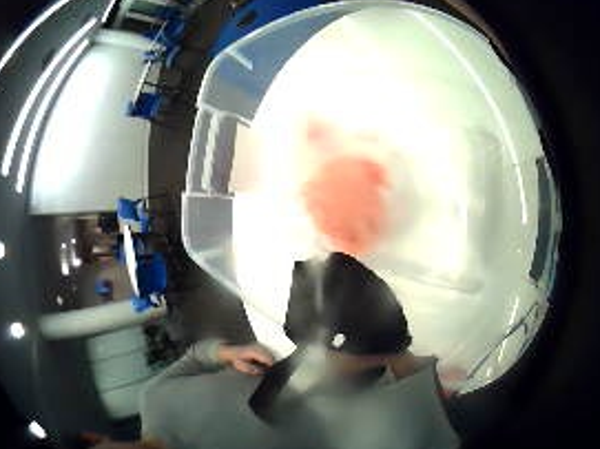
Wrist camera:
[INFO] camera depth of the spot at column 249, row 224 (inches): 8.5
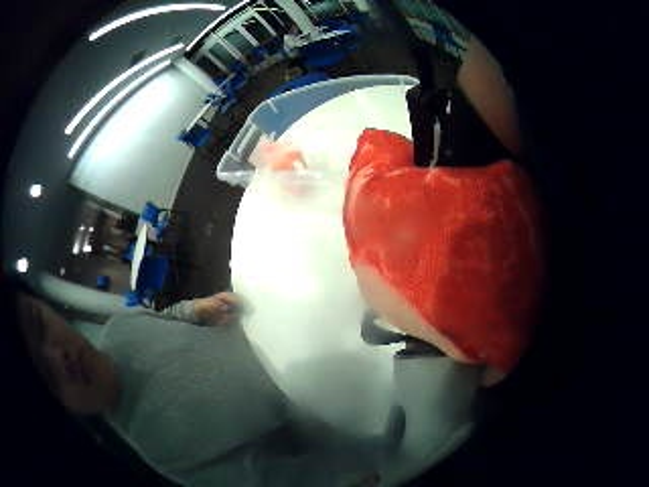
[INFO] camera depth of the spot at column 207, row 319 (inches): 14.3
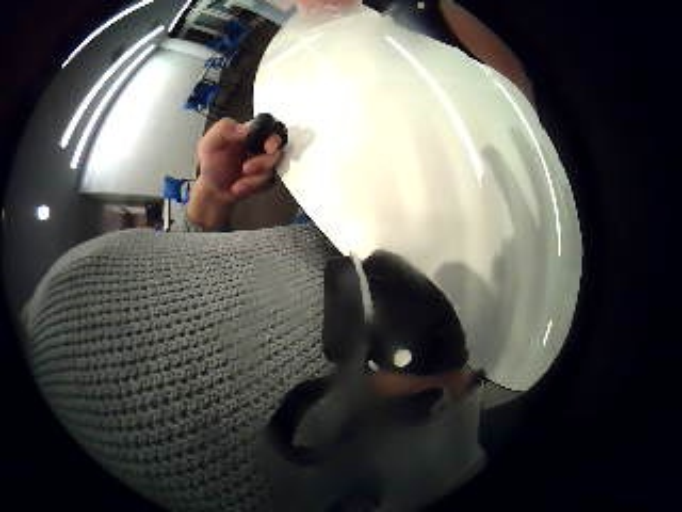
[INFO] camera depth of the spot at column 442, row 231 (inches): 3.1
